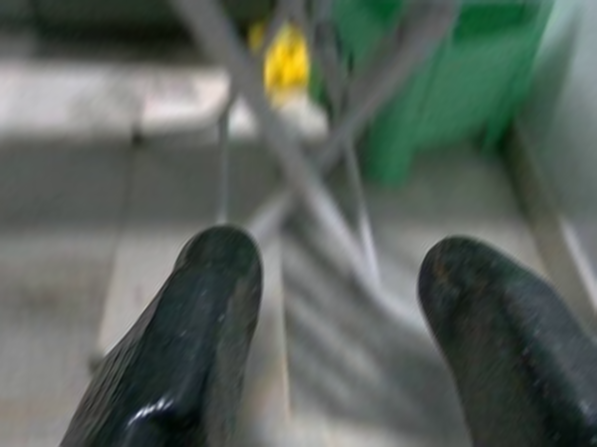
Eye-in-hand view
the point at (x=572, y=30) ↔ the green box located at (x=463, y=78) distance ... 21.0 centimetres
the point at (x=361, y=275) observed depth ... 88.4 centimetres
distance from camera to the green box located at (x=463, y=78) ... 91.1 centimetres
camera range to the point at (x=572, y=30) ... 88.7 centimetres
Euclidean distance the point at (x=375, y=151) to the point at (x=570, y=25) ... 41.8 centimetres
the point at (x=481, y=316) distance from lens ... 7.6 centimetres
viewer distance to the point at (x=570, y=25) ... 89.3 centimetres
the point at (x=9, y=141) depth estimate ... 101.8 centimetres
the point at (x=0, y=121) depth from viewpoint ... 104.8 centimetres
